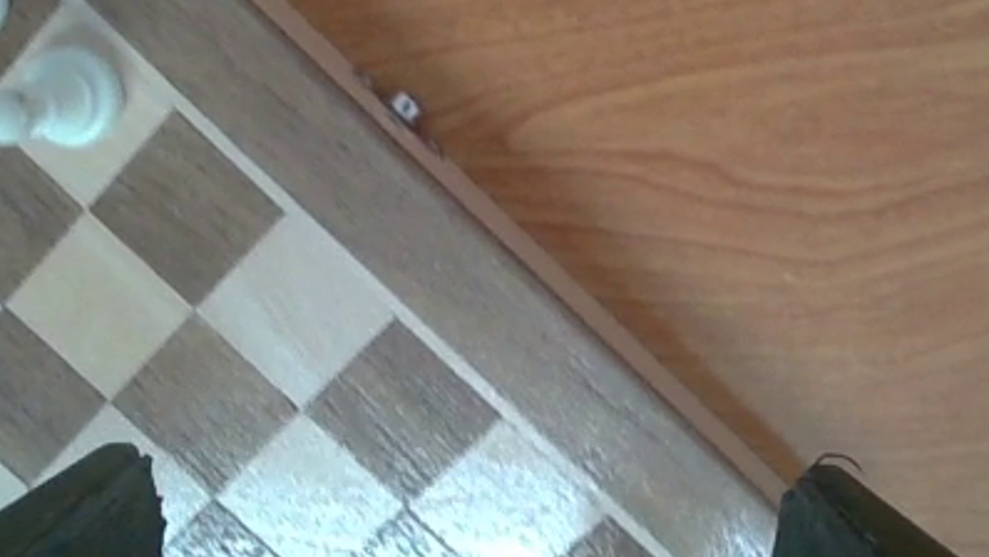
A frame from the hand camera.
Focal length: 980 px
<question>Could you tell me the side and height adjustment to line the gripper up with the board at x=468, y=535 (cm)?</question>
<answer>0.2 centimeters to the left, 9.0 centimeters down</answer>
